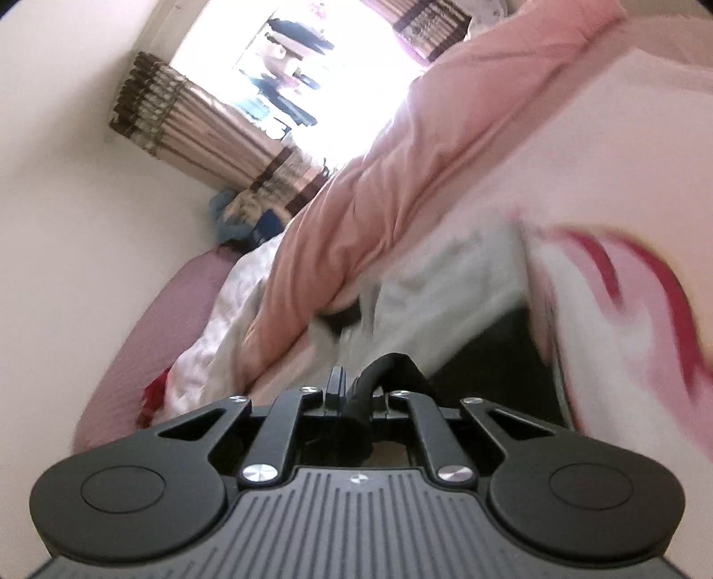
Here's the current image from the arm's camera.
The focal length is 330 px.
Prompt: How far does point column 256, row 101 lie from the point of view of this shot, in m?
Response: Approximately 2.755 m

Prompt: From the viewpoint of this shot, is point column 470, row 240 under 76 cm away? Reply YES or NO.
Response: YES

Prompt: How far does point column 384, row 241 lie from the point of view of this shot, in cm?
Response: Approximately 69.9 cm

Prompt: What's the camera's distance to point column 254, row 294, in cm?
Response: Approximately 103.5 cm

